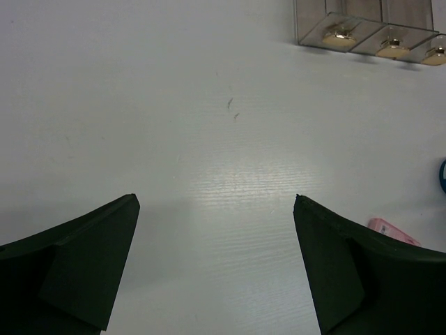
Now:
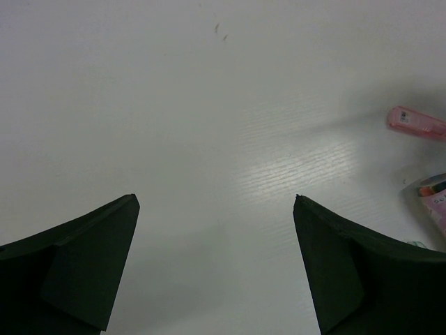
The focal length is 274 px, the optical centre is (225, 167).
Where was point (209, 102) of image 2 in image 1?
[208, 186]
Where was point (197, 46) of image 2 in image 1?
[206, 119]
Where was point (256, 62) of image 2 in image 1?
[263, 150]
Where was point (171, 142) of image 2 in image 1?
[160, 224]
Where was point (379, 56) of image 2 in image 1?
[372, 165]
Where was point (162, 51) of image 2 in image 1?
[167, 117]
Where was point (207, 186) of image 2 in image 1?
[191, 279]
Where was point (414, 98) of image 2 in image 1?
[393, 211]
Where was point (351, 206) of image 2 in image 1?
hidden
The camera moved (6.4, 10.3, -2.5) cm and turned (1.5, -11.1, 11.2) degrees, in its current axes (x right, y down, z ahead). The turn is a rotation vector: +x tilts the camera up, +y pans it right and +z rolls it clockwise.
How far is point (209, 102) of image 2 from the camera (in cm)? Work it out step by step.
In image 1: (208, 186)
Lens distortion: small
Without the rotation = (208, 186) rotated by (-1.5, 11.1, -11.2) degrees = (266, 191)
Parallax in y = 191 - 102 = 89 px
Pixels from centre = 191 - 167 = 24 px
Depth = (focal length * move down - pixels from centre * move ahead) / parallax = (274 * 10.3 - 24 * (-2.5)) / 89 = (2822.2 - (-60)) / 89 = 2882.2 / 89 = 32.4 cm
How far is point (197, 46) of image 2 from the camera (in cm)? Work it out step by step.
In image 1: (206, 119)
Lens distortion: small
Without the rotation = (206, 119) rotated by (-1.5, 11.1, -11.2) degrees = (251, 126)
Parallax in y = 126 - 46 = 80 px
Pixels from centre = 126 - 167 = -41 px
Depth = (focal length * move down - pixels from centre * move ahead) / parallax = (274 * 10.3 - (-41) * (-2.5)) / 80 = (2822.2 - 102.5) / 80 = 2719.7 / 80 = 34.0 cm
